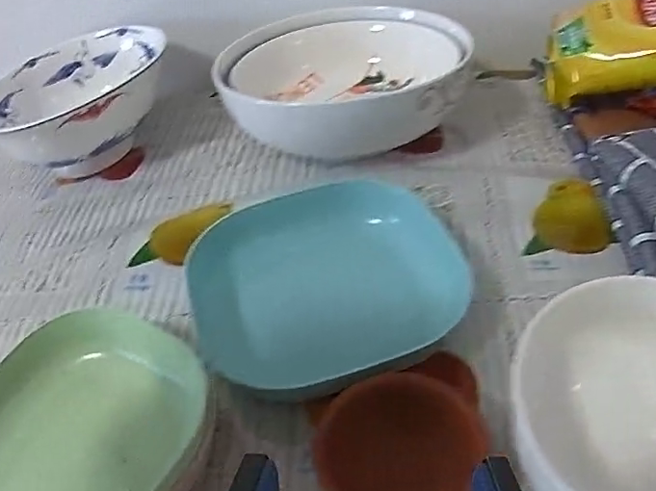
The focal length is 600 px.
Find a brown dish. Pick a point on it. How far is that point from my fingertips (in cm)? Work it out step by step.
Where the fingertips would meet: pixel (380, 485), depth ~ 12.9 cm
Brown dish: pixel (403, 447), depth ~ 24.8 cm
Ahead = object depth - fingertip depth = 24.8 - 12.9 = 11.9 cm
Right of the fingertips ~ 1.0 cm
Down from the fingertips ~ 1.7 cm
Straight-line distance = sqrt(ahead**2 + right**2 + down**2) = sqrt(11.9**2 + 1.0**2 + 1.7**2) = 12.1 cm
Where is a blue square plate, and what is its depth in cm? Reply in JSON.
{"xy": [326, 283], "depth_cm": 33.4}
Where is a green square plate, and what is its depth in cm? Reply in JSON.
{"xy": [75, 437], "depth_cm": 26.8}
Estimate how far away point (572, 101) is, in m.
0.442
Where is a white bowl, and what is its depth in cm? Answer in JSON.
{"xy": [653, 408], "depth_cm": 24.5}
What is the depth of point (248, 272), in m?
0.343
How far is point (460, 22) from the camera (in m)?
0.498
